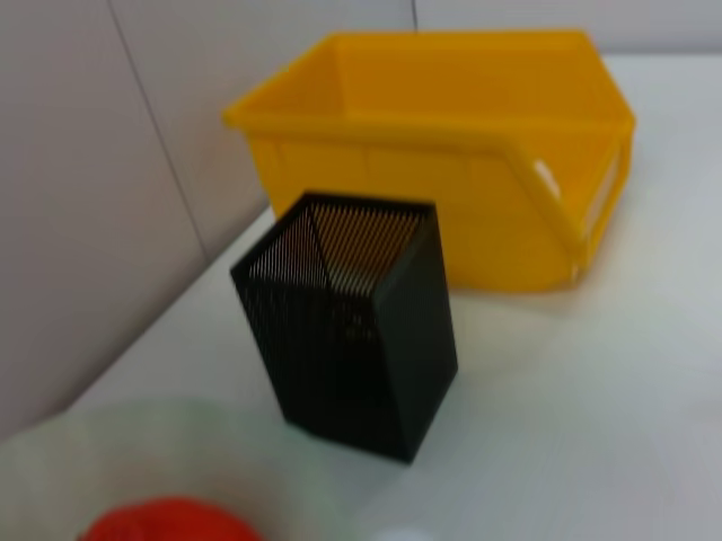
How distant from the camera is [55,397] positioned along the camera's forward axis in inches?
16.49

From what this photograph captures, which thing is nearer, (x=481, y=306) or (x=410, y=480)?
(x=410, y=480)

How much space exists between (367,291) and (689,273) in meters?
0.20

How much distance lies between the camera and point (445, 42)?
0.47 meters

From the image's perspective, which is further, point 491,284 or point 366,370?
point 491,284

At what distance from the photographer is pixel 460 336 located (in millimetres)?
402

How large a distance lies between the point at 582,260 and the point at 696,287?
0.08 meters

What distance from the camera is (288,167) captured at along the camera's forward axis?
435 millimetres

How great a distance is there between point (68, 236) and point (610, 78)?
1.134ft

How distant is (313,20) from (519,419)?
0.41m

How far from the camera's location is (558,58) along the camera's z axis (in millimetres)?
439

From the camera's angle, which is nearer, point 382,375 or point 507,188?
point 382,375

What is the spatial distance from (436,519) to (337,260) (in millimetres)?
138

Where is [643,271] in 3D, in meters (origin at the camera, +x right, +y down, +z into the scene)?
(0.176, -0.001, 0.420)

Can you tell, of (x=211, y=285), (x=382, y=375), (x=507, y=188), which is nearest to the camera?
(x=382, y=375)

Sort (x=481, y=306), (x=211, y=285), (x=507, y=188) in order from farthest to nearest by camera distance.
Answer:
(x=211, y=285), (x=481, y=306), (x=507, y=188)

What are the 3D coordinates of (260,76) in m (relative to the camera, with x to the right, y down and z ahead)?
(-0.074, -0.157, 0.549)

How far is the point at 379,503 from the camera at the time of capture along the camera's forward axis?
320mm

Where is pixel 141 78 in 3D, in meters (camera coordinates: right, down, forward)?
(-0.135, -0.125, 0.442)

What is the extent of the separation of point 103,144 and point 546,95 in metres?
0.28

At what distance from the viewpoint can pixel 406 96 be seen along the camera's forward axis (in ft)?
1.66

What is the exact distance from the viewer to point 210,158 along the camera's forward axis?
1.676 feet

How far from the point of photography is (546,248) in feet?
1.25
